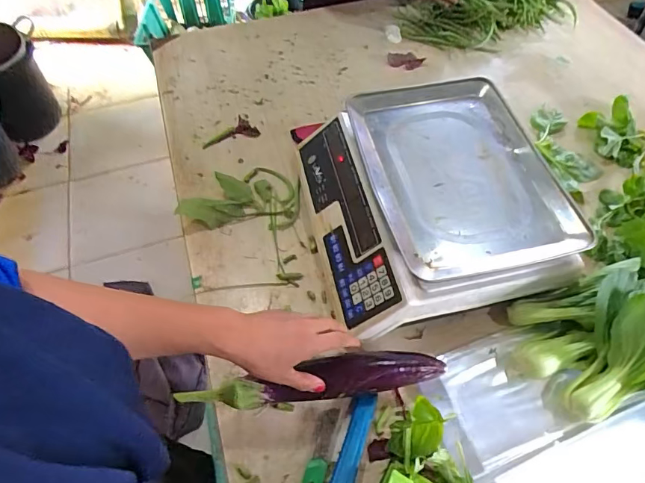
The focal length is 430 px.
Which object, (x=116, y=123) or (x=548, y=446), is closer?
(x=548, y=446)

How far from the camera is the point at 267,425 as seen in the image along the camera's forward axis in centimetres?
49.9

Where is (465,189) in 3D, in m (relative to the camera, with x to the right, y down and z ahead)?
(0.188, -0.068, 0.560)

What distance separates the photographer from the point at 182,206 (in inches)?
24.44

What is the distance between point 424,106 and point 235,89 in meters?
0.357

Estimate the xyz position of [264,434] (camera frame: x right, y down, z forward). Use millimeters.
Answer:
(-65, 218, 495)

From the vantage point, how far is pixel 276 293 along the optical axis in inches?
23.35

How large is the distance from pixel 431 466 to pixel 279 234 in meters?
0.354

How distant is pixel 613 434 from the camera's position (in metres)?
0.482

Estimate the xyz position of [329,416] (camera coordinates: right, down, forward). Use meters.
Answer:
(0.008, 0.201, 0.501)

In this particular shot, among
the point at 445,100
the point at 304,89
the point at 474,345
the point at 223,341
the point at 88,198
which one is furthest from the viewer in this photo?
the point at 88,198

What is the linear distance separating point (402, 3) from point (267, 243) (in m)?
0.665

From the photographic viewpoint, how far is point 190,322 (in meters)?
0.409

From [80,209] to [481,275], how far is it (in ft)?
5.144

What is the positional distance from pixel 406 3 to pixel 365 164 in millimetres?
564

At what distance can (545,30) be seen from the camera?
36.52 inches

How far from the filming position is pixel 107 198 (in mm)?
1628

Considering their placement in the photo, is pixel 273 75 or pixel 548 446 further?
pixel 273 75

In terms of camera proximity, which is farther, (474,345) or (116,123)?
(116,123)

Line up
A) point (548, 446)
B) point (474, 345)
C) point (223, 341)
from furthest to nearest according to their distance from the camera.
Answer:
point (474, 345) → point (548, 446) → point (223, 341)

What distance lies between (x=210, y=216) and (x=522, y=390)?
1.542ft

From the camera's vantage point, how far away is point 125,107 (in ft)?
5.723

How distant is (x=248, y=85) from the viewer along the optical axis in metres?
0.807
